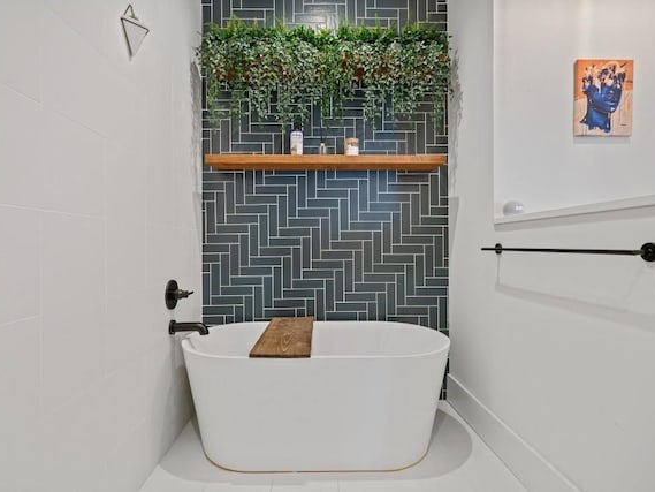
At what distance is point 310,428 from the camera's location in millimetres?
1723

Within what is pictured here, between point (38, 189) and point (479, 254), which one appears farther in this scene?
point (479, 254)

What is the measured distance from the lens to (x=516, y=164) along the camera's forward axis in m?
1.96

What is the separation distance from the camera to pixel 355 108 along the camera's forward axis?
2.60 m

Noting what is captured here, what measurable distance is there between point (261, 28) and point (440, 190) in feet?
4.85

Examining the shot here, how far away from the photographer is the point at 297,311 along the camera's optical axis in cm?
261

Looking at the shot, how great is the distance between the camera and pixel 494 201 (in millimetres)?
1975

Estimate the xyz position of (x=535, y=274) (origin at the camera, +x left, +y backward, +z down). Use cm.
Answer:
(-81, -162, 11)

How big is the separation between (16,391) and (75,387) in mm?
229

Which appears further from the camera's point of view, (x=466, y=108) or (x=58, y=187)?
(x=466, y=108)

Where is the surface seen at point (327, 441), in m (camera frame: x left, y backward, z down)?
(0.00, -1.74, 0.82)

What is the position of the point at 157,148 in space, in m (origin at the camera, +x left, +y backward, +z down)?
(0.76, -1.82, -0.43)

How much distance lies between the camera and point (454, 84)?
249 centimetres

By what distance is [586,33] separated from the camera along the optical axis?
6.24 feet

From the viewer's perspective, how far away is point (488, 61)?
2.06 m

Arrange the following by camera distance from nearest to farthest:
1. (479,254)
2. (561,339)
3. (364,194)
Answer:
(561,339) → (479,254) → (364,194)

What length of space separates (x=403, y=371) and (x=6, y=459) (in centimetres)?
131

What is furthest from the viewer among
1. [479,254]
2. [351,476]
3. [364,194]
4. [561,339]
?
[364,194]

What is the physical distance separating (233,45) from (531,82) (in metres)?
1.55

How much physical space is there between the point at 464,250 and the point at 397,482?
126 cm

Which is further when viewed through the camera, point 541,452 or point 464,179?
point 464,179

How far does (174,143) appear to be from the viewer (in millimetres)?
2064

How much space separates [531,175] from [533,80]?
45cm
